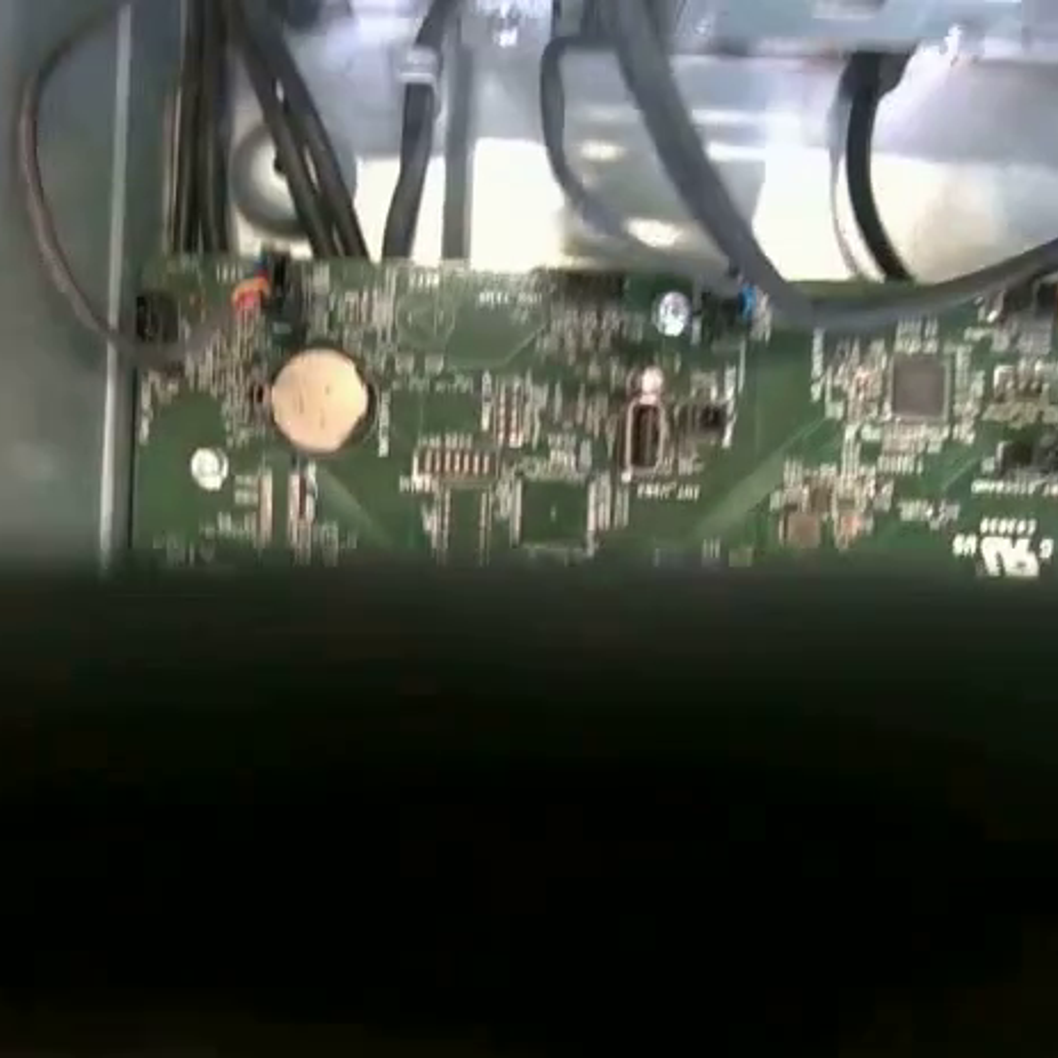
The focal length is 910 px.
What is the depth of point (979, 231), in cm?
19.6
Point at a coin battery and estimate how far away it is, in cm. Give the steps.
Position in the image: (321, 401)
Opposite edges: (283, 437), (355, 365)
Size in the image = √((355 − 283)² + (437 − 365)²) = 102 px
Real size ≈ 2.0 cm
Distance = focal length × real size ÷ size in the image = 910 × 2.0 ÷ 102 = 17.8 cm
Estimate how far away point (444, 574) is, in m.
0.187
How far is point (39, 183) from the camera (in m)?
0.149
